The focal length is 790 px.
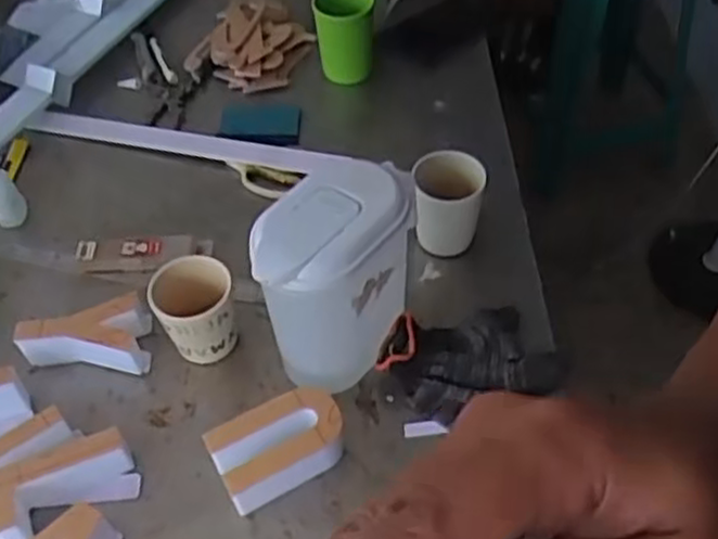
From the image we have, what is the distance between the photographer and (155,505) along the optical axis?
687 millimetres

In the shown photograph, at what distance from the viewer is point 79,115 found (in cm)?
104.1

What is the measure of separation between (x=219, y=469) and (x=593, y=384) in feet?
3.561

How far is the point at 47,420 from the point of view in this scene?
0.698 metres

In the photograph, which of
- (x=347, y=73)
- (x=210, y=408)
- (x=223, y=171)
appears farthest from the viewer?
(x=347, y=73)

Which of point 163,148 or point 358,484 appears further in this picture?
point 163,148

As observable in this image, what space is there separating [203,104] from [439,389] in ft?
1.758

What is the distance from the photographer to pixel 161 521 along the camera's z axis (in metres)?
0.676

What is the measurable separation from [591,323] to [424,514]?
1612 mm

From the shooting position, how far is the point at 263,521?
66.4cm

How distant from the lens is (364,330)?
74.3 cm

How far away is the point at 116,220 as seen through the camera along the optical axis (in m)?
0.903

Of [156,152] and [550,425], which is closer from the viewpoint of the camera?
[550,425]

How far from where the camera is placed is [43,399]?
778 mm

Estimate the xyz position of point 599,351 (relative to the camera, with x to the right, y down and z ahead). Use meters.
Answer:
(0.526, 0.180, 1.721)

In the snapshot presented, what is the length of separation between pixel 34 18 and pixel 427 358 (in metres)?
0.866

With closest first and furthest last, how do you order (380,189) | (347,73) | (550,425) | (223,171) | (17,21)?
(550,425), (380,189), (223,171), (347,73), (17,21)

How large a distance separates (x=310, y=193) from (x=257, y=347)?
217 millimetres

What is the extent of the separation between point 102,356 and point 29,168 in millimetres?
376

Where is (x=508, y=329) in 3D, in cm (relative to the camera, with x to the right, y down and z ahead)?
(14.4, 5.7, 76.0)

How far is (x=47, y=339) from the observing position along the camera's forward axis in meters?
0.757

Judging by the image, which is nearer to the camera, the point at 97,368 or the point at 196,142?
the point at 97,368

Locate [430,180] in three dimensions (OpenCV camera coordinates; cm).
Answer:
(7.2, -8.9, 79.4)
